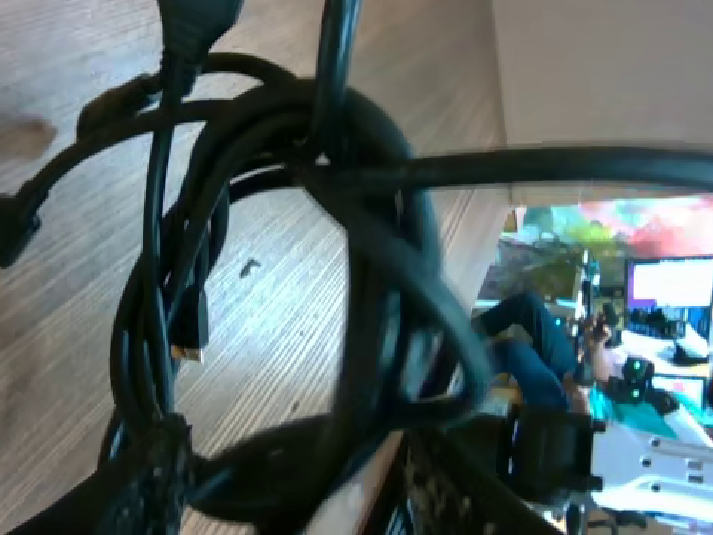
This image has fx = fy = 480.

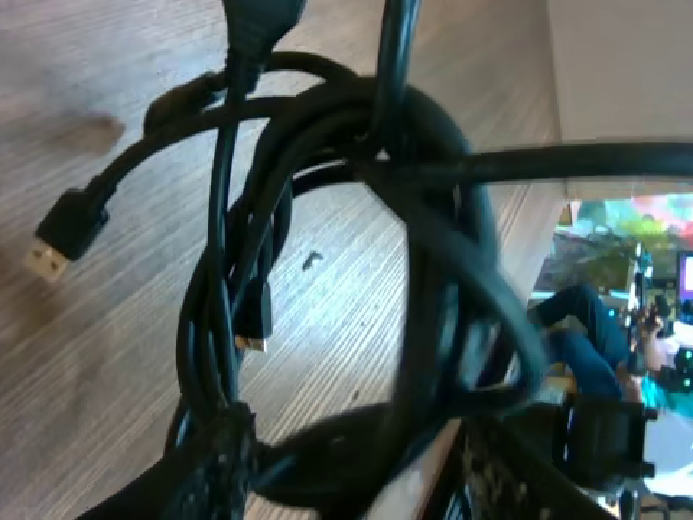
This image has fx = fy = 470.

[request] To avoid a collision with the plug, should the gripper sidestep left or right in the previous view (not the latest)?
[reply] Right
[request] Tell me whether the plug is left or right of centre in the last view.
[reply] Left
